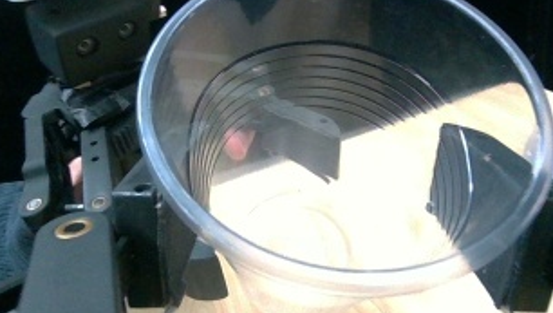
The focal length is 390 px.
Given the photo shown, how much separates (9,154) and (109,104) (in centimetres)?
83.9

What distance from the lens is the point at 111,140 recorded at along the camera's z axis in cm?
16.6

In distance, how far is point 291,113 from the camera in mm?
122

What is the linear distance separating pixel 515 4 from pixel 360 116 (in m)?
1.316

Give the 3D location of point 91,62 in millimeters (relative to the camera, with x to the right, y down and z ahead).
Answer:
(-81, -41, 170)

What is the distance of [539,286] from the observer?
0.076 metres

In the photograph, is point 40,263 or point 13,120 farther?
point 13,120

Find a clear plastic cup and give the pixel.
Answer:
(344,142)

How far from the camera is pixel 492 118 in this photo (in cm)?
8.1

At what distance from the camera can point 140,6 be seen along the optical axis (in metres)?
0.172

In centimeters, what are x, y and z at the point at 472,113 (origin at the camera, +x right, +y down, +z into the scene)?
(4.4, -1.0, 8.6)

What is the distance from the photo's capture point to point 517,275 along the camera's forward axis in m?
0.075

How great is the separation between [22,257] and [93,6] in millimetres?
169

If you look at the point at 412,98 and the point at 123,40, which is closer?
the point at 412,98

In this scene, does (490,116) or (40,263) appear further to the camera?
(490,116)

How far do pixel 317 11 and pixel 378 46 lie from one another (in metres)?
0.019

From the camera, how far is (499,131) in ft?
0.258

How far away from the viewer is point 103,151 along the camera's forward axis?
0.504ft
